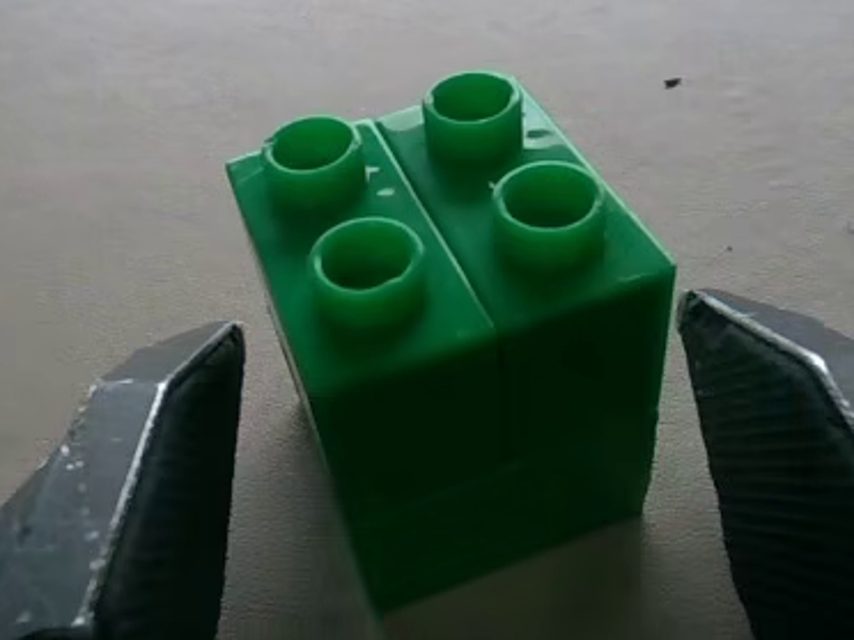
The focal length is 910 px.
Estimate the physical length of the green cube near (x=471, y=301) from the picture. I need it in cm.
5.3
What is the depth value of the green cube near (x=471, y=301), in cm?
8.4
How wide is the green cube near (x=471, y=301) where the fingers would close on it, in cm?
3.5
